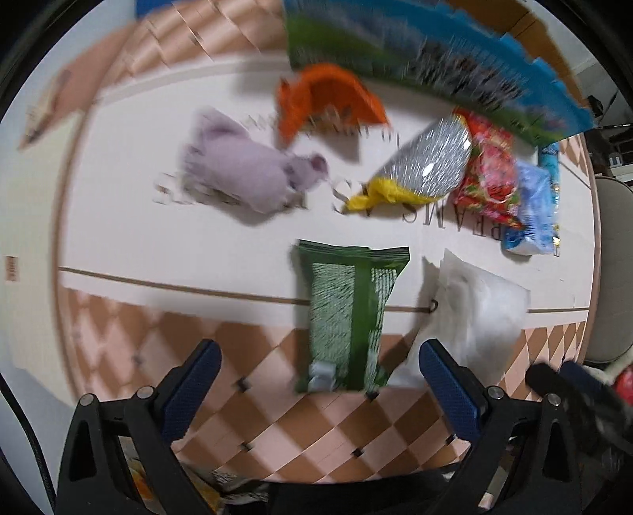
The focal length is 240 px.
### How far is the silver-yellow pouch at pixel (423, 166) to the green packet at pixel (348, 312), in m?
I get 0.12 m.

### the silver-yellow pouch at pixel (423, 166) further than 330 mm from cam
no

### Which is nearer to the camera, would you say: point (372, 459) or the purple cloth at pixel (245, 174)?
The purple cloth at pixel (245, 174) is nearer the lens.

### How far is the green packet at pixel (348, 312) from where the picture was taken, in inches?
6 in.

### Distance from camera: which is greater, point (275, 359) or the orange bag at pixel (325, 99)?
Point (275, 359) is deeper.

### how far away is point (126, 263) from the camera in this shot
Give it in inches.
Its depth is about 7 in.

